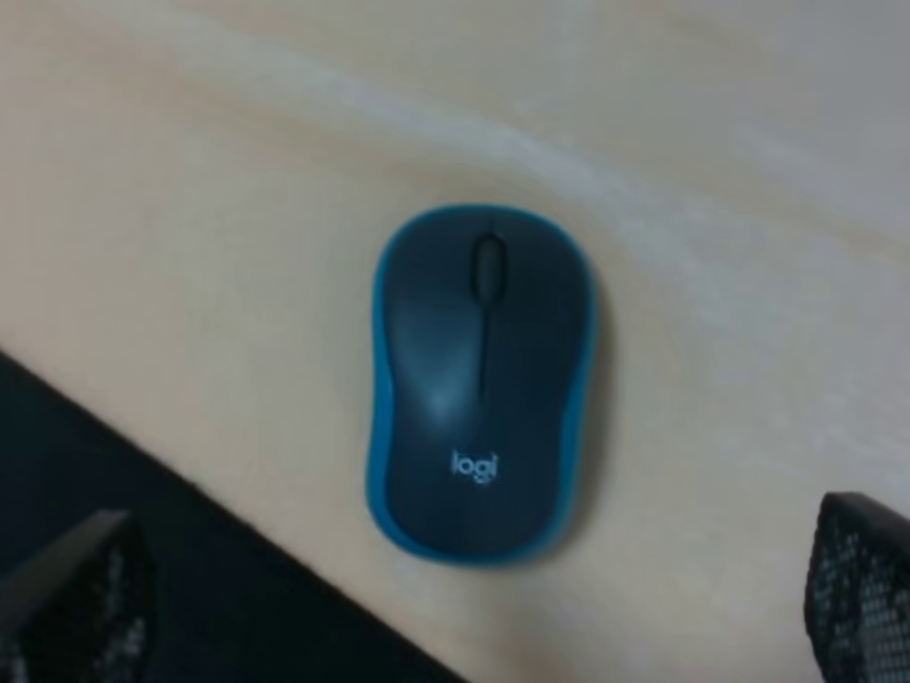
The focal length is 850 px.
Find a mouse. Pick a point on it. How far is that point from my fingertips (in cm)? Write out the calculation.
Where the fingertips would meet: at (485, 567), depth ~ 12.0 cm
Mouse: at (485, 292), depth ~ 21.4 cm
Forward = object depth - fingertip depth = 21.4 - 12.0 = 9.4 cm
Right of the fingertips ~ 0.4 cm
Down from the fingertips ~ -4.5 cm
Total distance = sqrt(forward**2 + right**2 + down**2) = sqrt(9.4**2 + 0.4**2 + (-4.5)**2) = 10.4 cm
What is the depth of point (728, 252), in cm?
24.4
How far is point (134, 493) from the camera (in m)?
0.239
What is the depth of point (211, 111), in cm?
23.7
